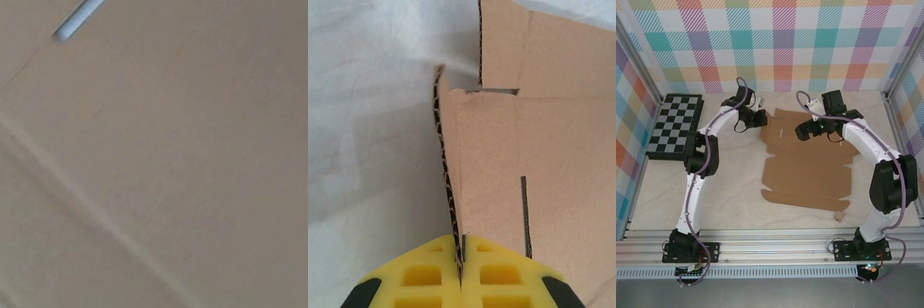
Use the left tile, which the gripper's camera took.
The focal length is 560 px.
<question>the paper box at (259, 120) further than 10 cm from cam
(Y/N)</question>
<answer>Y</answer>
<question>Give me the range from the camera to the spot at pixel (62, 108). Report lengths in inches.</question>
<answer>I'd say 10.3 in.</answer>
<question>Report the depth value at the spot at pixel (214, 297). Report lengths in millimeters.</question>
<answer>About 246 mm.</answer>
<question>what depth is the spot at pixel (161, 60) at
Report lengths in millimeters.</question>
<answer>Its depth is about 263 mm.</answer>
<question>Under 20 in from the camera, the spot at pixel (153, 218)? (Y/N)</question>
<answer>Y</answer>
